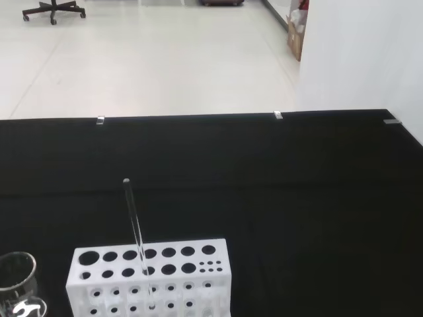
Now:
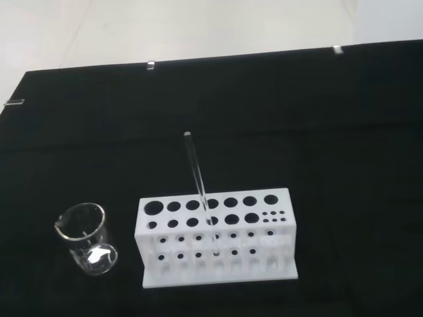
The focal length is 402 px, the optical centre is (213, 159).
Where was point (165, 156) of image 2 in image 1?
[107, 208]
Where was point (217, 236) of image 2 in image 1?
[154, 289]
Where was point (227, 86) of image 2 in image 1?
[175, 143]
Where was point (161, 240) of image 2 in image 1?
[95, 294]
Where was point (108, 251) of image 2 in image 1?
[38, 307]
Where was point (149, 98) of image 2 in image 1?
[96, 151]
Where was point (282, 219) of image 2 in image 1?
[218, 269]
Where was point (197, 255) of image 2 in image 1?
[132, 308]
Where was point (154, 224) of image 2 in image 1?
[88, 274]
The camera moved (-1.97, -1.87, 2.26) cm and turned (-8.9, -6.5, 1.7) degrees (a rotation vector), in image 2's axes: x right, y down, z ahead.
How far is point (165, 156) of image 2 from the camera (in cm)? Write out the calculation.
Match in image 1: (107, 208)
Lens distortion: small
With the camera's turn undone = (107, 208) rotated by (8.9, 6.5, -1.7) degrees = (156, 147)
Shift in x = 156 - 165 = -9 px, too small to triangulate
Depth: about 81.8 cm
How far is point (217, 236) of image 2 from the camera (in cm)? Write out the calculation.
Match in image 1: (154, 289)
Lens distortion: small
With the camera's turn undone = (154, 289) rotated by (8.9, 6.5, -1.7) degrees = (204, 223)
Shift in x = 204 - 217 = -13 px
Pixels from centre = 204 - 213 = -9 px
Depth = (focal length * move right - pixels from centre * move ahead) / shift = (402 * (-1.97) - (-9) * 2.26) / (-13) = (-791.94 - (-20.34)) / (-13) = -771.6 / (-13) = 59.4 cm
